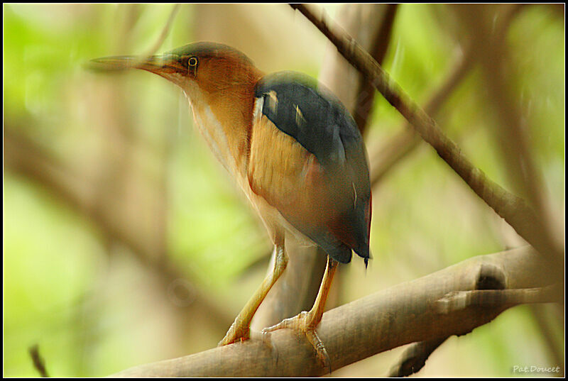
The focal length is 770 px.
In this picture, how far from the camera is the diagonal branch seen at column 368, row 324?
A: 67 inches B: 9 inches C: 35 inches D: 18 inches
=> D: 18 inches
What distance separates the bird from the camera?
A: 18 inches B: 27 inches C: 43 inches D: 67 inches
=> A: 18 inches
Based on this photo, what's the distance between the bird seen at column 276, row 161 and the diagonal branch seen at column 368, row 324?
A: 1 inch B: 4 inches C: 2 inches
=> B: 4 inches
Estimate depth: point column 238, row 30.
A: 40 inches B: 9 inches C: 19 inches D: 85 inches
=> C: 19 inches
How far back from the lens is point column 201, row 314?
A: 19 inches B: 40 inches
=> A: 19 inches
